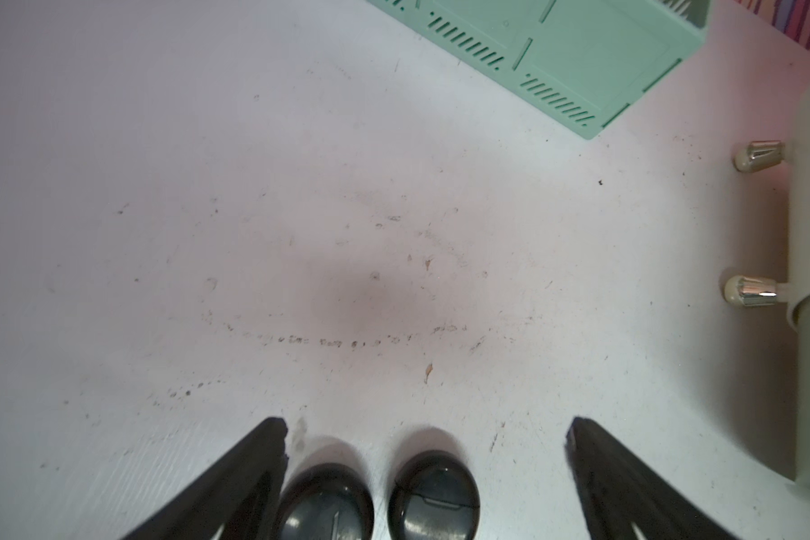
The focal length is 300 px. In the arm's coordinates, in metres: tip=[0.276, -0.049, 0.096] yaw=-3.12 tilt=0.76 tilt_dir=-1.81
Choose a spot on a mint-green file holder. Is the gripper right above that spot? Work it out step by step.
Mint-green file holder: at (579, 57)
Spot straight below the gripper: (392, 397)
Gap right in the image: about 0.109 m
Gap up in the image: about 0.198 m
Image right, in the arm's axes = (cos(yaw), sin(yaw)) = (cos(-3.12), sin(-3.12)) = (-1.000, -0.022)
Image up, in the arm's axes = (-sin(yaw), cos(yaw)) = (0.022, -1.000)
Move = gap right * image right + gap up * image up = 0.109 * (-1.000, -0.022) + 0.198 * (0.022, -1.000) = (-0.105, -0.200) m
New position = tip + move = (0.276, -0.049) + (-0.105, -0.200) = (0.171, -0.249) m
Length of the move = sqrt((-0.105)^2 + (-0.200)^2) = 0.226 m
Lined up (within 0.02 m)? 0.226 >= 0.02, so no
